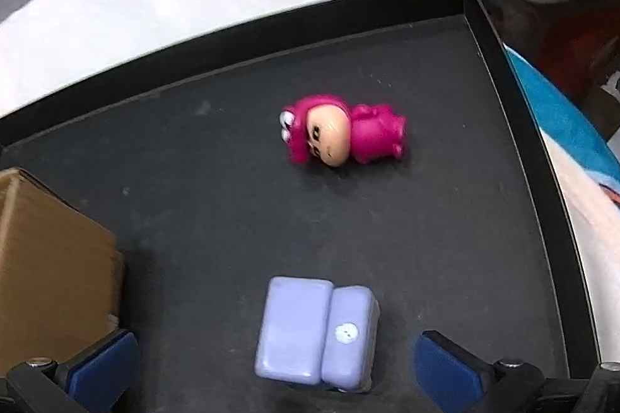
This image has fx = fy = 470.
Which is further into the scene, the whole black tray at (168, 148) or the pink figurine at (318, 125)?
The whole black tray
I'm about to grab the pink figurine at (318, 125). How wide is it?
3 cm
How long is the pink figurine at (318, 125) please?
6 cm
